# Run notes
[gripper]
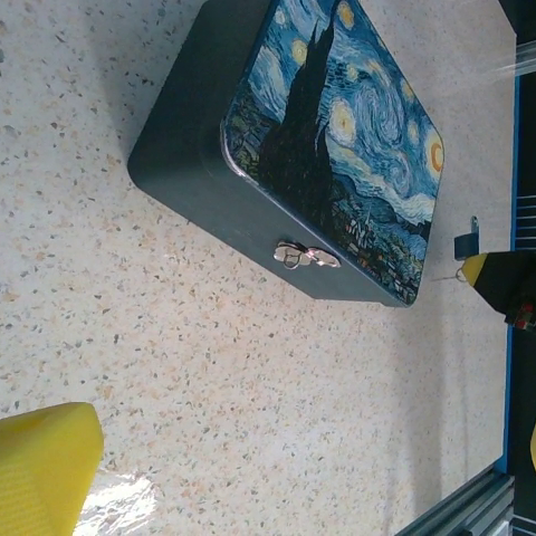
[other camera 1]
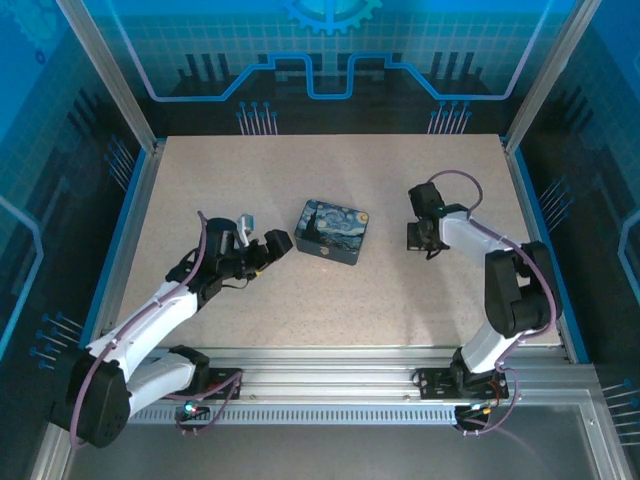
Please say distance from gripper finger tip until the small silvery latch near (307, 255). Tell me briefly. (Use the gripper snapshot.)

Close to 136 mm.

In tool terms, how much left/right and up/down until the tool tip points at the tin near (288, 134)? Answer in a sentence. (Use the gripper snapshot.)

Move 12 mm to the left and 39 mm up.

